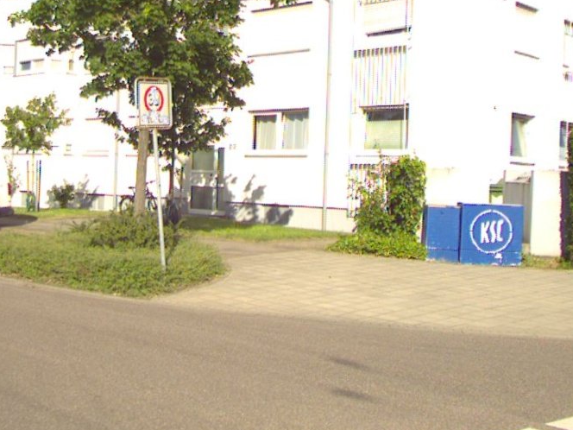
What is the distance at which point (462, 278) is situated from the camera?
14.0m

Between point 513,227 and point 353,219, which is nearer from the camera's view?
point 513,227

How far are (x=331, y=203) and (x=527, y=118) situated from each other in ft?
19.4

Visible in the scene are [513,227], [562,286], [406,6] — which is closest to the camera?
[562,286]

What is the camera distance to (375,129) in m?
22.3

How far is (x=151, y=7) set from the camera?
1326cm

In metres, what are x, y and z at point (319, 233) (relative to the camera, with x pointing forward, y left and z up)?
(19.67, -0.70, -0.39)

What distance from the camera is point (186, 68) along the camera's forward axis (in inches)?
564

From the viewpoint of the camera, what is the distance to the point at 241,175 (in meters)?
24.8

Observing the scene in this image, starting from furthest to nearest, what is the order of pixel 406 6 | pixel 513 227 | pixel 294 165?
pixel 294 165 > pixel 406 6 > pixel 513 227

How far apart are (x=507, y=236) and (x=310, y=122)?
8.28 m

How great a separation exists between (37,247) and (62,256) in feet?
3.15

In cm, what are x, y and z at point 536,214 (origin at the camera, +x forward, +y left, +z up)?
(1702, -458, 3)

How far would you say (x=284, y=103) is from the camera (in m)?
23.8

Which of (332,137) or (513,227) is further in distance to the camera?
(332,137)

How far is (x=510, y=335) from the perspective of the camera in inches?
381

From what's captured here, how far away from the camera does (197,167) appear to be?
26972 millimetres

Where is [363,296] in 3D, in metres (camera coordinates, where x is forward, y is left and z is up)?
(11.79, -0.99, -1.03)

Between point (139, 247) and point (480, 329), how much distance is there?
5.47m

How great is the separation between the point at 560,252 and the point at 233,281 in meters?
7.41

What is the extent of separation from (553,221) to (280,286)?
23.9ft

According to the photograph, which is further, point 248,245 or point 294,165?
point 294,165

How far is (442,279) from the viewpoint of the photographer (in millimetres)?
13735
